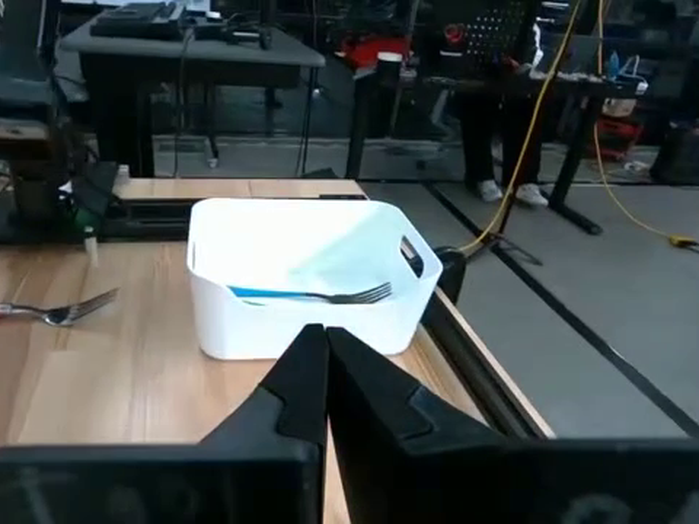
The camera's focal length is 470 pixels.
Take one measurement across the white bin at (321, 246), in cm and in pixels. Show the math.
Real size ≈ 18.4 cm
Edge pixels: (191, 278), (437, 278)
Size in pixels = 437 - 191 = 246 px
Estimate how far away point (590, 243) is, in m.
2.590
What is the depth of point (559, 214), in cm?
289.4
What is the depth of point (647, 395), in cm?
161.2
